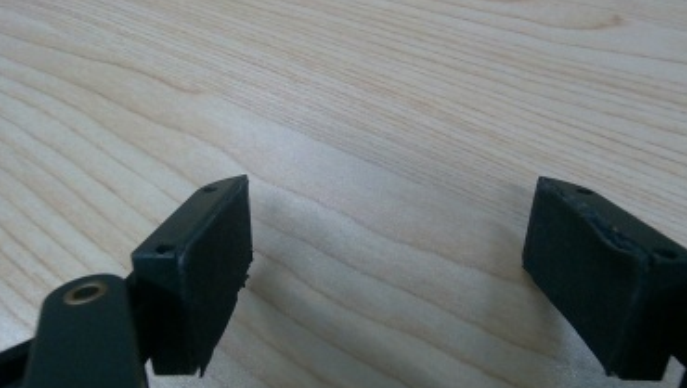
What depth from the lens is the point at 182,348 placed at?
0.067m

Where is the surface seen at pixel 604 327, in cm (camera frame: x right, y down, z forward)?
(4.4, 2.2, 6.7)

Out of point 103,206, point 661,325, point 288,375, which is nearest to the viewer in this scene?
point 661,325

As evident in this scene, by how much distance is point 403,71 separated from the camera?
0.138 meters

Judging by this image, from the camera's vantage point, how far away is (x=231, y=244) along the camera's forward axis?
83mm

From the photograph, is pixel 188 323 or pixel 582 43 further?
pixel 582 43

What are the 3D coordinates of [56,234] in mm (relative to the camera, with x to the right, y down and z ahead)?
(-84, 12, 118)

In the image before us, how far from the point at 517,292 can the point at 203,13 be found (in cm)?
15.2

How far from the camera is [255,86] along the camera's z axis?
140 millimetres

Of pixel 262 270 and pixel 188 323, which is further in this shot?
pixel 262 270

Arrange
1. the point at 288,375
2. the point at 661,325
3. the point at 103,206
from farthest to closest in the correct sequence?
1. the point at 103,206
2. the point at 288,375
3. the point at 661,325

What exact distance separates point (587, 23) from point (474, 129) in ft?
0.214

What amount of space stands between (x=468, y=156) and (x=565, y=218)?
4.7 cm

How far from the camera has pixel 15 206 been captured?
0.124m

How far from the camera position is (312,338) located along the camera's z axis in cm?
9.9

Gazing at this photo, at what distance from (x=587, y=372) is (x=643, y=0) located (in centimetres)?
13.6

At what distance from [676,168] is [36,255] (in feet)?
0.601

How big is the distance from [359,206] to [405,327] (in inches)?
1.37

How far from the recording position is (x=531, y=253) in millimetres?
97

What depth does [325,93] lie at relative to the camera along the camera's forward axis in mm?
136

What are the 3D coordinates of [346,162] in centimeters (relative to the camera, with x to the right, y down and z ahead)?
(0.1, -1.0, 12.2)

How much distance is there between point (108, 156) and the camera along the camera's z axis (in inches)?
5.13

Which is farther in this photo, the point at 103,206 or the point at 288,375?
the point at 103,206
